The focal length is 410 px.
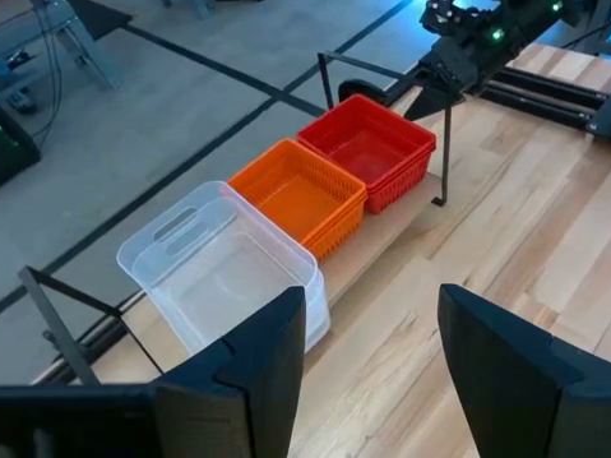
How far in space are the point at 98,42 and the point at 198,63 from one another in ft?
3.924

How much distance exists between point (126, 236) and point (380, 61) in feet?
5.465

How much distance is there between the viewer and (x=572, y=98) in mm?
624

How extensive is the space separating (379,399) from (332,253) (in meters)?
0.176

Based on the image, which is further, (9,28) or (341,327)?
(9,28)

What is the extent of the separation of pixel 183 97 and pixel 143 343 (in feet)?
7.749

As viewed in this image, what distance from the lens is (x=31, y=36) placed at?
2.527 metres

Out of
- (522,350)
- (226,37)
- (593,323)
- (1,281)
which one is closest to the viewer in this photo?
(522,350)

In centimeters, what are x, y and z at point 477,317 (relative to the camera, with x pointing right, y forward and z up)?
(3.5, 8.2, -1.8)

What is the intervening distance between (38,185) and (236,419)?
2.774 meters

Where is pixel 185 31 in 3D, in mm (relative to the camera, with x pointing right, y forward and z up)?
(-918, 3249, 1524)

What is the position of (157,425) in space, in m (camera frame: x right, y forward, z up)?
(-0.013, 0.037, -0.017)

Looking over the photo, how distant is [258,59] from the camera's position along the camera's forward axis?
2.714m

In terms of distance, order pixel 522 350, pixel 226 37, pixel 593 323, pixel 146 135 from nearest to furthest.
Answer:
pixel 522 350 → pixel 593 323 → pixel 146 135 → pixel 226 37

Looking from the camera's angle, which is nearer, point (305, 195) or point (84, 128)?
point (305, 195)

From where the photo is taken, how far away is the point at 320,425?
0.434 meters

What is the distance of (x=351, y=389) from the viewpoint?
0.448 metres

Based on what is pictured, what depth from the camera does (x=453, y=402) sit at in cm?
41.4

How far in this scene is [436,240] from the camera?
539mm

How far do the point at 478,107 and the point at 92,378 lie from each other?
0.661 m

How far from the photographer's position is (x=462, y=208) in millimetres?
561

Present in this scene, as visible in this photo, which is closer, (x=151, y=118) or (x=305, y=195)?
(x=305, y=195)

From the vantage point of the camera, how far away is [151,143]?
2.384 meters
